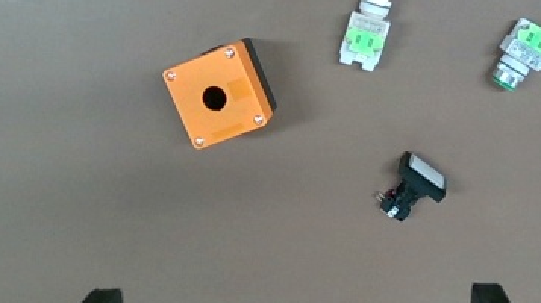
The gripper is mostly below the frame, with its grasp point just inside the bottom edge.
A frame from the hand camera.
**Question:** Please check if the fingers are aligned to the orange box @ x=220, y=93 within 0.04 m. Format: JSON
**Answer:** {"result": false}

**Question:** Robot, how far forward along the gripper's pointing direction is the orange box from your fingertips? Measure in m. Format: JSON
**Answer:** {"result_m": 0.359}

